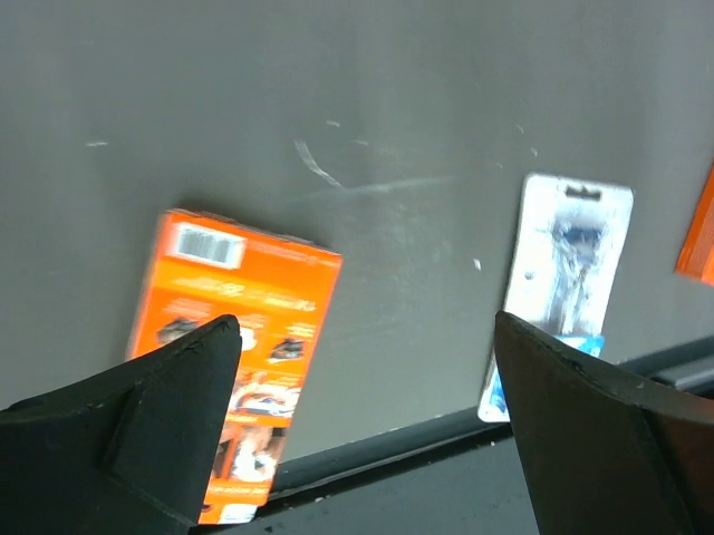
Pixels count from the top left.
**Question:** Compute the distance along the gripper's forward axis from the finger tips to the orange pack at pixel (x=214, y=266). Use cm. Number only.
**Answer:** 7.1

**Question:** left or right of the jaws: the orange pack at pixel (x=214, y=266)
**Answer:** left

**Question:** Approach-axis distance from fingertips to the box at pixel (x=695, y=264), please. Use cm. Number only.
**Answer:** 16.2

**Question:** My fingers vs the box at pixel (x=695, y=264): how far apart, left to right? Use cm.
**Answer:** right by 28.3

